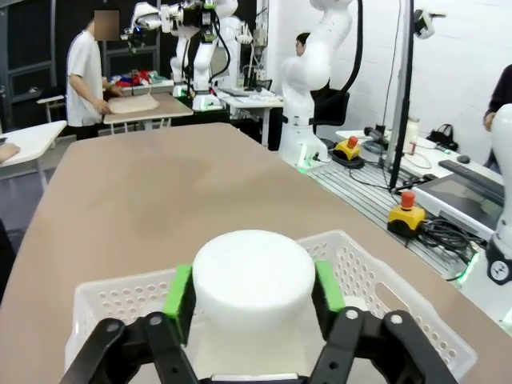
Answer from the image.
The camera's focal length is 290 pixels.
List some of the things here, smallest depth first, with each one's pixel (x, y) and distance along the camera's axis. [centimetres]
1. white plastic basket: [358, 273]; 28.8 cm
2. black keyboard: [482, 182]; 88.5 cm
3. black computer mouse: [464, 159]; 115.0 cm
4. beige cloth: [134, 104]; 207.3 cm
5. black bag: [443, 136]; 214.3 cm
6. black office chair: [266, 85]; 455.1 cm

